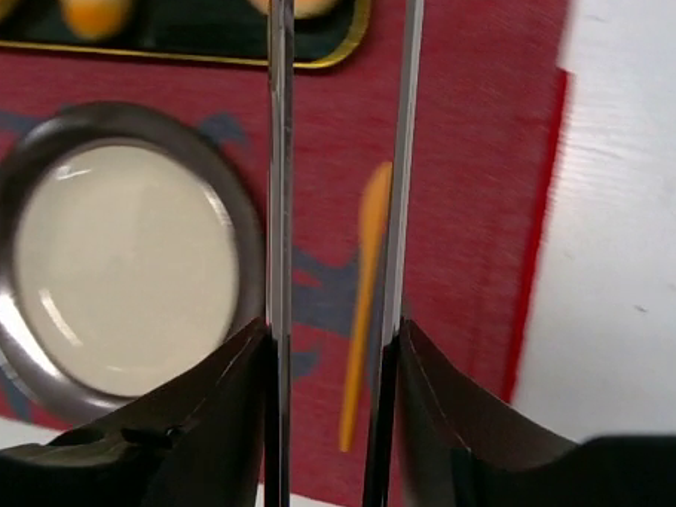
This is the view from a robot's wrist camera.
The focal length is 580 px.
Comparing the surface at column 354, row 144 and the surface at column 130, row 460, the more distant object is the surface at column 354, row 144.
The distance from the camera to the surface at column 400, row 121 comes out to 354mm.
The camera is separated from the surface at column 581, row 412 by 350mm.
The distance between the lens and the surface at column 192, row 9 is 387mm.
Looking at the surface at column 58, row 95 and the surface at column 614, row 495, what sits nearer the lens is the surface at column 614, row 495.
